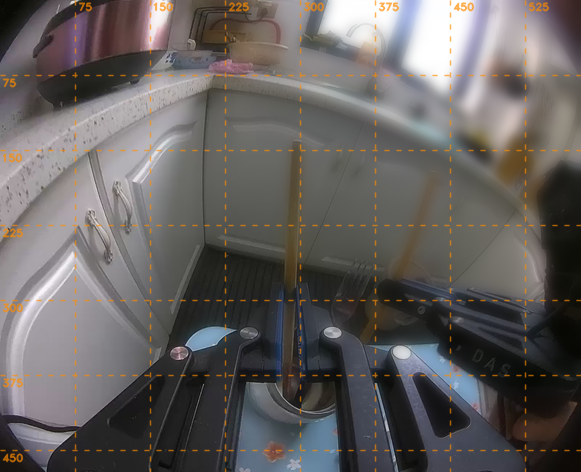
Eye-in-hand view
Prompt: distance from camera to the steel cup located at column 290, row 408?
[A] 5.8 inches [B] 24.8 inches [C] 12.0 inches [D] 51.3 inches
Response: [A]

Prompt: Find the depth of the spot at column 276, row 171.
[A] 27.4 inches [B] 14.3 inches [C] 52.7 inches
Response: [A]

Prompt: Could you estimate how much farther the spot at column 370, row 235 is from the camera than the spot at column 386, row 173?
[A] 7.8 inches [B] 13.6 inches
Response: [A]

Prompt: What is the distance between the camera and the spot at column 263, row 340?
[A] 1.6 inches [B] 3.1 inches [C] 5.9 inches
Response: [B]

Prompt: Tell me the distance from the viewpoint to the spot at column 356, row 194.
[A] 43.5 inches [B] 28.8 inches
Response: [B]

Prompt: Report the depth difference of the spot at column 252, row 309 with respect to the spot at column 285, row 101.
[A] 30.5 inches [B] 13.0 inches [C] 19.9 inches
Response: [B]

